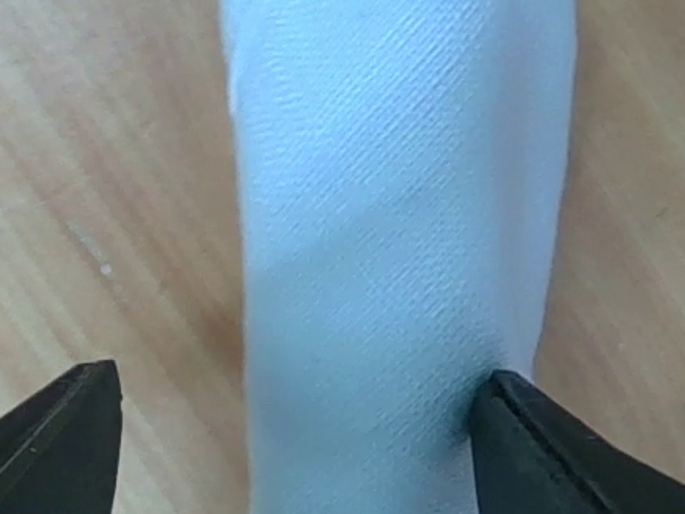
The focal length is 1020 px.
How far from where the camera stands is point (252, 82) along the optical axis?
147 millimetres

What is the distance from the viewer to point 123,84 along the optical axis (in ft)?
0.572

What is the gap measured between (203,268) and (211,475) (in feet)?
0.131

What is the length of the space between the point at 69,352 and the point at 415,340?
71 millimetres

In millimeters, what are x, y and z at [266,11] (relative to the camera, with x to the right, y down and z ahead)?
(-11, -34, 142)

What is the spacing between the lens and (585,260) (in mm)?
184

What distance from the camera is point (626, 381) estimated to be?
0.188 m

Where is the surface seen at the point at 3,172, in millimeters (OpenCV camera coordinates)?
(-60, -15, 177)

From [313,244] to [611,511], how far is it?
67 millimetres

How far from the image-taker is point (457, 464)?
15.2 centimetres

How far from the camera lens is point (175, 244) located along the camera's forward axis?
18.0 centimetres

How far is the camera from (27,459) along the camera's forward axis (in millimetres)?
103

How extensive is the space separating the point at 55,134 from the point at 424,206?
7.1 cm

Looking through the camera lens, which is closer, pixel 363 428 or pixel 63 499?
pixel 63 499

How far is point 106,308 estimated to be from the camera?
0.182 meters

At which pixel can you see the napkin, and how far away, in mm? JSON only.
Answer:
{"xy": [399, 139], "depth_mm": 142}

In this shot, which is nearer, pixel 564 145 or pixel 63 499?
pixel 63 499

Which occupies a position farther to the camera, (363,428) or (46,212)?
(46,212)
